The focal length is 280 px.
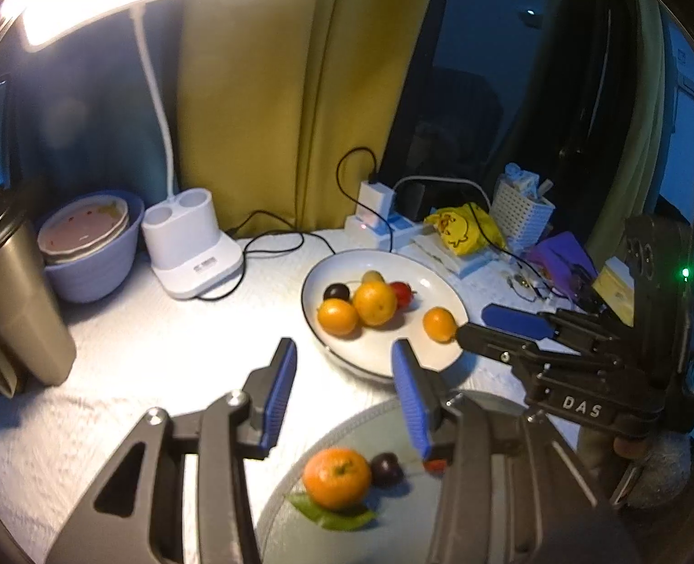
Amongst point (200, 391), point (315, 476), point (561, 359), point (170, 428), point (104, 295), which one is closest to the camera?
point (170, 428)

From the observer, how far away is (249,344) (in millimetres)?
242

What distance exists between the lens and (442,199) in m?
0.424

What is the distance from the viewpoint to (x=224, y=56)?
0.185m

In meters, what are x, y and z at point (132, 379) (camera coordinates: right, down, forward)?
(-0.185, 0.085, 0.178)

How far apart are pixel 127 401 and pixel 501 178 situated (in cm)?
64.6

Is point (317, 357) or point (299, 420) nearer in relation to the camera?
point (299, 420)

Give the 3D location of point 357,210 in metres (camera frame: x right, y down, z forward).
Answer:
(0.016, -0.106, 0.406)

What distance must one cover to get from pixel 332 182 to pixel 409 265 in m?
0.153

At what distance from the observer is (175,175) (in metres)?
0.258

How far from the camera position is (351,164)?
1.148 feet

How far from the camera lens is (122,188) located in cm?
24.6

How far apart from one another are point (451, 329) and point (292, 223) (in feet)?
0.864

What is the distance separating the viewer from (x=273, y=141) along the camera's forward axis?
0.917 feet

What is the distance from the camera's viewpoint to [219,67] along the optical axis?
0.193 metres

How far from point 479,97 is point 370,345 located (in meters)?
0.553

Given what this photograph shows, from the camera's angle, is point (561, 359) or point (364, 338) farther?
point (364, 338)

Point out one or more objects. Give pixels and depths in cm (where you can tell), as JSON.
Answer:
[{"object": "white cloth", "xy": [140, 347], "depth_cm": 20.3}, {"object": "green leaf", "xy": [335, 518]}, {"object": "white plate", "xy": [440, 275]}, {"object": "grey plate", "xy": [299, 484], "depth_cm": 15.6}]
